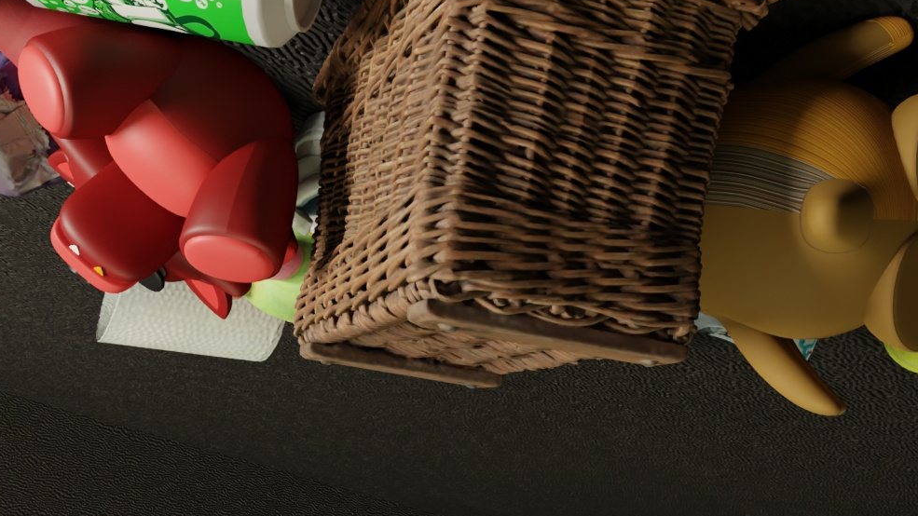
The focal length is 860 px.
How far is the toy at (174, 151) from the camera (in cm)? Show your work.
Edges: (115, 23), (115, 292)
Physical span ≈ 15.0 cm
Apparent span = 292 − 23 = 269 px
Depth = focal length × physical span ÷ apparent span = 860 × 15.0 ÷ 269 = 48.0 cm
